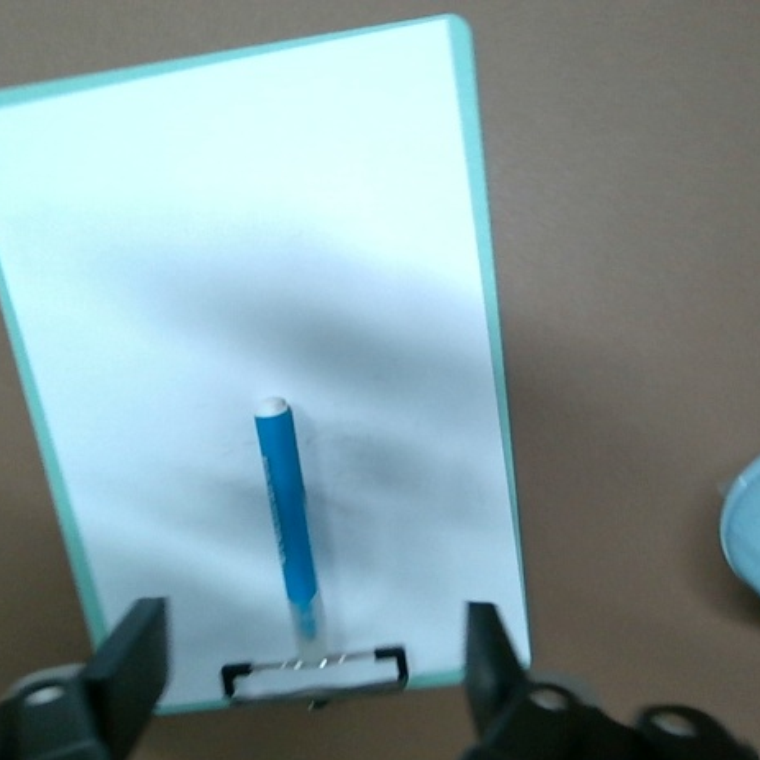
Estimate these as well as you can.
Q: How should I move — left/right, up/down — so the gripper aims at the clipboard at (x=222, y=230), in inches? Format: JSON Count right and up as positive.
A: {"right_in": -2, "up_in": 5}
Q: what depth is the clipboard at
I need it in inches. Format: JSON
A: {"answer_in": 11}
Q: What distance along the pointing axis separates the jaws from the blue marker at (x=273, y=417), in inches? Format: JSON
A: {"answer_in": 5}
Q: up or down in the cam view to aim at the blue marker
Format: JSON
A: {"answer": "up"}
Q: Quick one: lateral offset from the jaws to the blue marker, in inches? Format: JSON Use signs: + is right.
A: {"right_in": -1}
